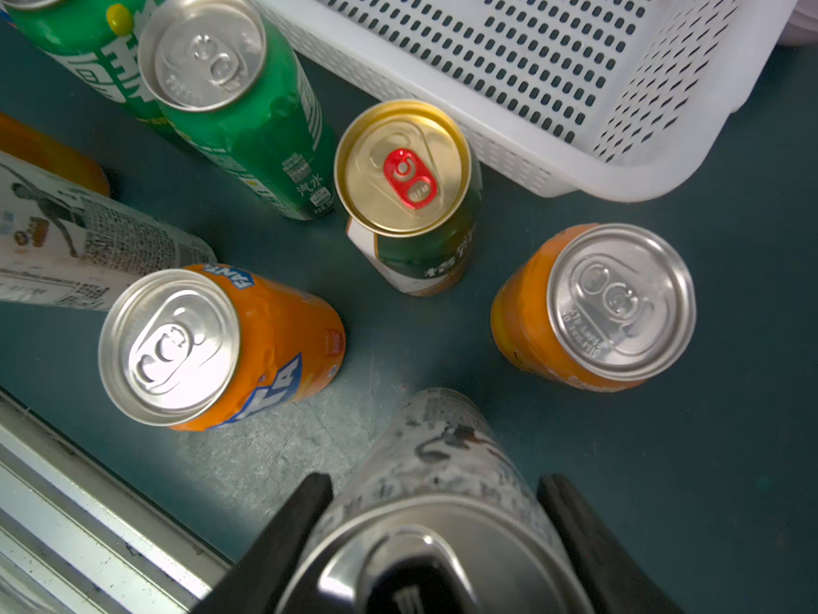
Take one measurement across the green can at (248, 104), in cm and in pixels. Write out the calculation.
Physical span: about 6.0 cm
Opposite edges: (191, 143), (302, 69)
Span in the image = sqrt((302 - 191)^2 + (143 - 69)^2) = 133 px
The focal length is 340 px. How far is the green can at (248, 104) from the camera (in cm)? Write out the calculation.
Distance from the camera = focal length * physical span / span in the image = 340 * 6.0 / 133 = 15.3 cm
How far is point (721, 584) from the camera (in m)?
0.22
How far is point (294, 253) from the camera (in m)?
0.26
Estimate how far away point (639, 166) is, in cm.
14.7
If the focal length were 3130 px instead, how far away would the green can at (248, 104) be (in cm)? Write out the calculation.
Distance from the camera = focal length * physical span / span in the image = 3130 * 6.0 / 133 = 141.2 cm
